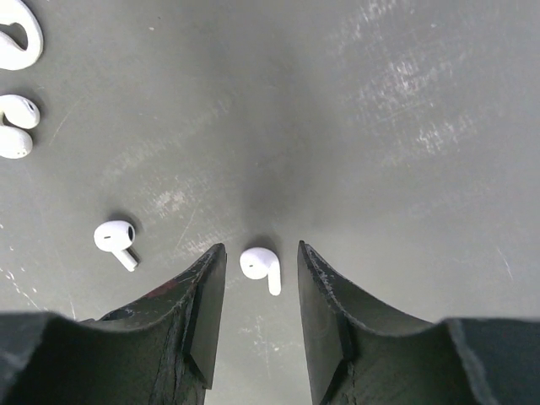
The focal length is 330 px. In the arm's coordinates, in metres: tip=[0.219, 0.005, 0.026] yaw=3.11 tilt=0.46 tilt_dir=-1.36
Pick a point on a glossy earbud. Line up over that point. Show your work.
Glossy earbud: at (19, 110)
Where the gripper would land: (266, 232)
Gap right in the picture ≈ -0.104 m
Gap up in the picture ≈ 0.059 m
Picture right, in the arm's axes = (cos(yaw), sin(yaw)) = (cos(3.11), sin(3.11)) = (-1.000, 0.032)
Picture up, in the arm's axes = (-sin(yaw), cos(yaw)) = (-0.032, -1.000)
Move = gap right * picture right + gap up * picture up = -0.104 * (-1.000, 0.032) + 0.059 * (-0.032, -1.000) = (0.102, -0.062) m
Target = tip + move = (0.219, 0.005) + (0.102, -0.062) = (0.321, -0.057) m
Distance to move = sqrt(0.102^2 + (-0.062)^2) = 0.119 m
Lined up to begin with (within 0.02 m)? 0.119 >= 0.02, so no
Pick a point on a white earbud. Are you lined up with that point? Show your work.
White earbud: at (259, 261)
Where the gripper would land: (266, 232)
Gap right in the picture ≈ -0.003 m
Gap up in the picture ≈ -0.012 m
Picture right, in the arm's axes = (cos(yaw), sin(yaw)) = (cos(3.11), sin(3.11)) = (-1.000, 0.032)
Picture up, in the arm's axes = (-sin(yaw), cos(yaw)) = (-0.032, -1.000)
Move = gap right * picture right + gap up * picture up = -0.003 * (-1.000, 0.032) + (-0.012) * (-0.032, -1.000) = (0.003, 0.012) m
Target = tip + move = (0.219, 0.005) + (0.003, 0.012) = (0.222, 0.017) m
Distance to move = sqrt(0.003^2 + 0.012^2) = 0.012 m
Lined up (within 0.02 m)? 0.012 < 0.02, so yes
